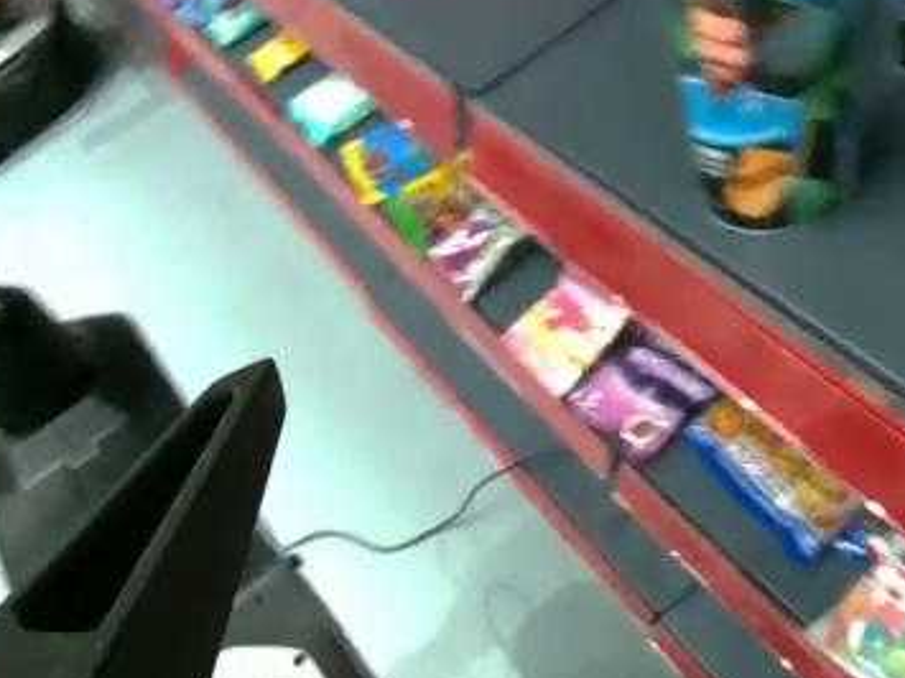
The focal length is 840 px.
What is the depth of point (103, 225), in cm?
223.5
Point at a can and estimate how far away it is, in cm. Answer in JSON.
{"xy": [778, 14], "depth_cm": 25.7}
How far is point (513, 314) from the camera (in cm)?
92.1
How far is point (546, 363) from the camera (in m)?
0.87
